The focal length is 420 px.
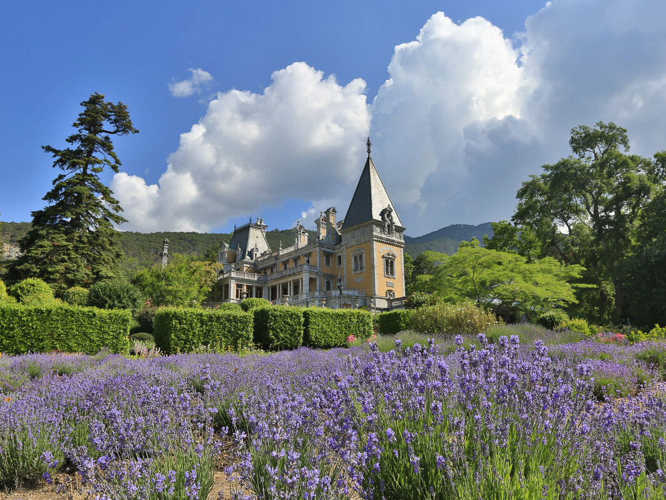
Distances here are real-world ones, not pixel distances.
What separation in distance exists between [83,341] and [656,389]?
13.2 meters

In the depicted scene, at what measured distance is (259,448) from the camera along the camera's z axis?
2.73m

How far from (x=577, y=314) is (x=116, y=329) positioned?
2636cm

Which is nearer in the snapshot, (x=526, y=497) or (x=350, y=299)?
(x=526, y=497)

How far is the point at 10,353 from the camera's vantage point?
11.1m

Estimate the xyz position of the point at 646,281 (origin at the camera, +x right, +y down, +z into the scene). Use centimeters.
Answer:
(1760, 180, 2360)

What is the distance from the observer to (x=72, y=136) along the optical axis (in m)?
28.7

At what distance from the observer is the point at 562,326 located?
16606mm

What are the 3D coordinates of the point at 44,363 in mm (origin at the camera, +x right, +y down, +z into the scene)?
(-5606, 2209, 8046)

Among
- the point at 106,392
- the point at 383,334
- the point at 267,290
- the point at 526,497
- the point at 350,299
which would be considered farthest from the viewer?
the point at 267,290

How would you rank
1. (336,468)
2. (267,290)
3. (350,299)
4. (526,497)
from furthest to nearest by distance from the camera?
(267,290), (350,299), (336,468), (526,497)

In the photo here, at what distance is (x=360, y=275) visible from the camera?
128ft

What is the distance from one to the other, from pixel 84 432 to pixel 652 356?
363 inches

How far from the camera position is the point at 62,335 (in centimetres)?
1174

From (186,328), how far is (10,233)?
2808 inches

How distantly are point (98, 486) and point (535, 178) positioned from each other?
118 feet

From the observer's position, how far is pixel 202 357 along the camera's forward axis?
8.81m

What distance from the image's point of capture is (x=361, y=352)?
31.8 feet

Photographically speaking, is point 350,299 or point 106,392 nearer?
point 106,392

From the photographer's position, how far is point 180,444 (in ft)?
10.2

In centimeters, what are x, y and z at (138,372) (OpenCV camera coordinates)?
(-282, 177, 601)

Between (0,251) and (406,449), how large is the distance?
171 ft

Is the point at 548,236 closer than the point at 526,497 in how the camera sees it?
No
